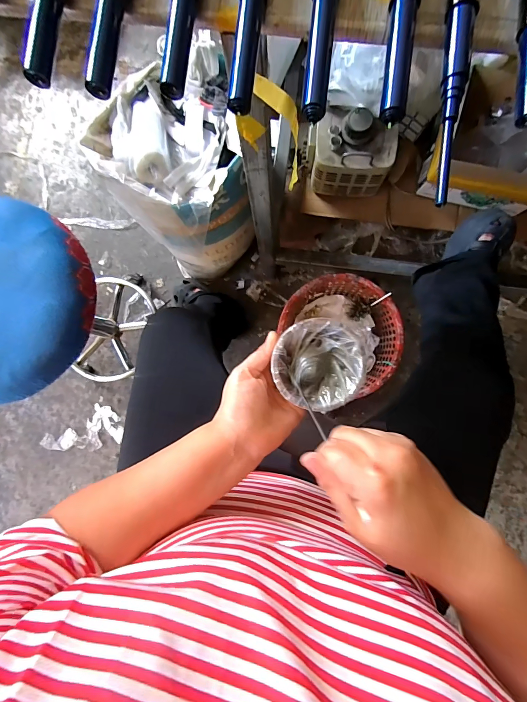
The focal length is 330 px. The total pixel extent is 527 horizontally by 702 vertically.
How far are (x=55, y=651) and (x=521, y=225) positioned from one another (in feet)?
4.090

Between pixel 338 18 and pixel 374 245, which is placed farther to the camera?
pixel 374 245

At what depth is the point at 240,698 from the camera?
6.06 inches

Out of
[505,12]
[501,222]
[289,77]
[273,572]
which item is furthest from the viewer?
[289,77]

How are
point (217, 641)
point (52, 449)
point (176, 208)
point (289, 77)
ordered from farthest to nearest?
point (52, 449) → point (289, 77) → point (176, 208) → point (217, 641)

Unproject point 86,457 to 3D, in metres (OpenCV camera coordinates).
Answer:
(-0.543, 0.328, 1.015)

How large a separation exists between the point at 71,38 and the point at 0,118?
350 millimetres

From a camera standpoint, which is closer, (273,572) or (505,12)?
(273,572)

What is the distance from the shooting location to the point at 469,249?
743mm

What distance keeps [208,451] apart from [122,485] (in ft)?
0.283

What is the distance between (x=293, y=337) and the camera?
0.296 meters

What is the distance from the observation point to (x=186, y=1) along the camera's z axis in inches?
9.00

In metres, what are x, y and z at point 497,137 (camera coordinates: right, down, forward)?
(0.548, -0.500, 0.774)

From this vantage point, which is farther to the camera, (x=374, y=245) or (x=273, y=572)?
(x=374, y=245)

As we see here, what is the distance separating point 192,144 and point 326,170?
0.324m

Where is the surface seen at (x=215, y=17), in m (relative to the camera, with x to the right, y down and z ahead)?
(-0.035, -0.244, 0.241)

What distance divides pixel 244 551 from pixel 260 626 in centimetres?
4.0

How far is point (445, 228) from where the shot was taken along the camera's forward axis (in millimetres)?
894

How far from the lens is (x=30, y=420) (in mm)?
1053

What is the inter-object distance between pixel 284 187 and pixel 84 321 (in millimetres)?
652

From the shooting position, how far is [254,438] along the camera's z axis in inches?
11.69

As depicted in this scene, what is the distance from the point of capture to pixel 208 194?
645mm

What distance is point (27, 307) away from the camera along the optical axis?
487 millimetres
